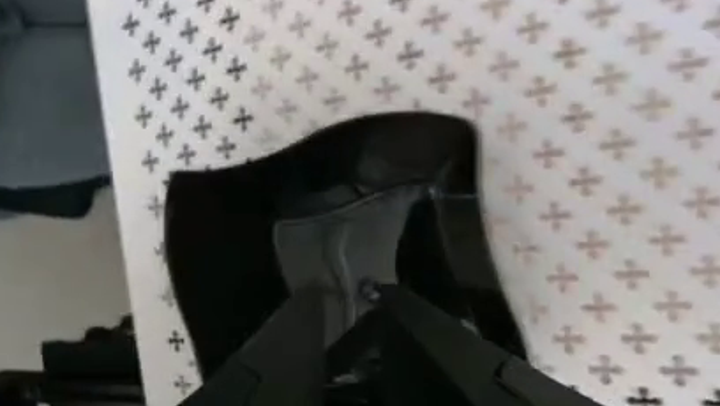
| further back: pixel <666, 87> or pixel <140, 120> | pixel <140, 120> |
| pixel <523, 115> camera range | 152 millimetres |
| pixel <140, 120> / pixel <558, 166> distance | 137 millimetres |
